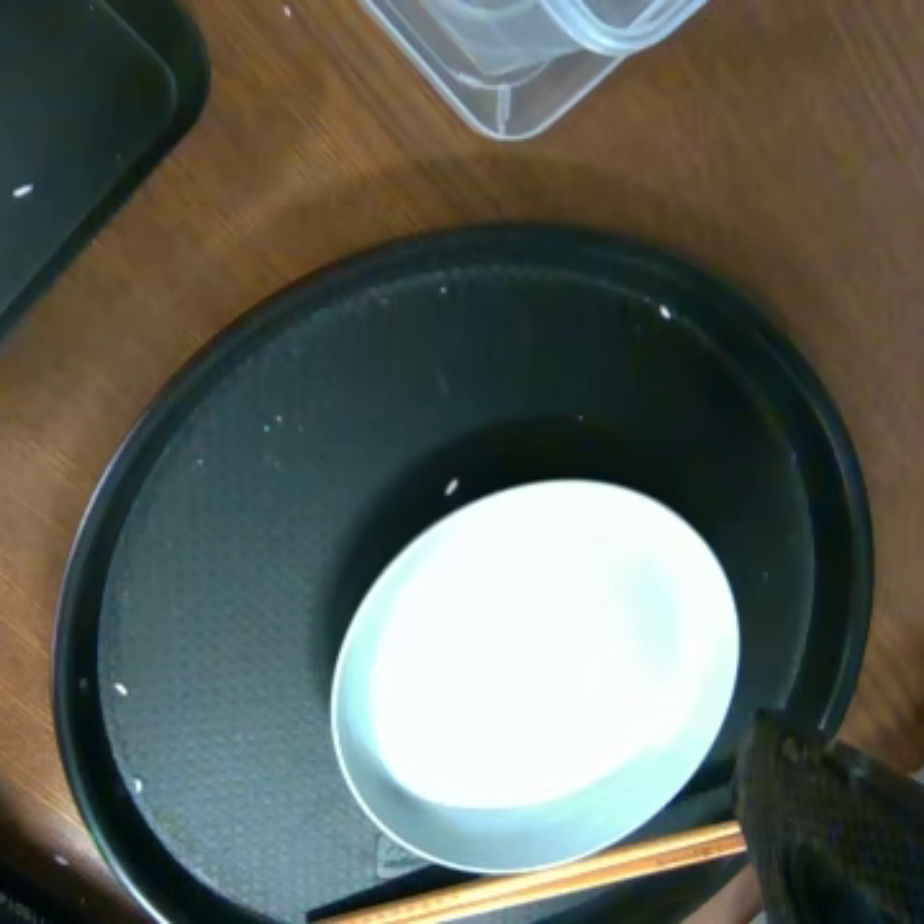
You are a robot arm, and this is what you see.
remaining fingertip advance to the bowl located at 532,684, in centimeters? 22.6 centimeters forward.
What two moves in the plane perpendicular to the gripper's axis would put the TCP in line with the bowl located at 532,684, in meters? The gripper should go 0.088 meters to the right and 0.184 meters down.
